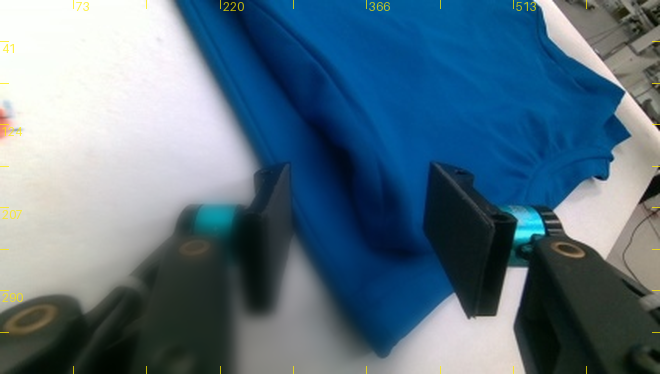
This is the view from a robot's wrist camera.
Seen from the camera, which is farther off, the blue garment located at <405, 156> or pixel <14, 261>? blue garment located at <405, 156>
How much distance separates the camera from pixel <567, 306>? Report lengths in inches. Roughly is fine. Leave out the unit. 2
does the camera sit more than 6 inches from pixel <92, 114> No.
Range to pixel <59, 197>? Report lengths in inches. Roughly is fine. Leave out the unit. 3
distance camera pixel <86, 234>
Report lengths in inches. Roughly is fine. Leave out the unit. 3
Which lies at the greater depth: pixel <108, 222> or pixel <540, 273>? pixel <108, 222>
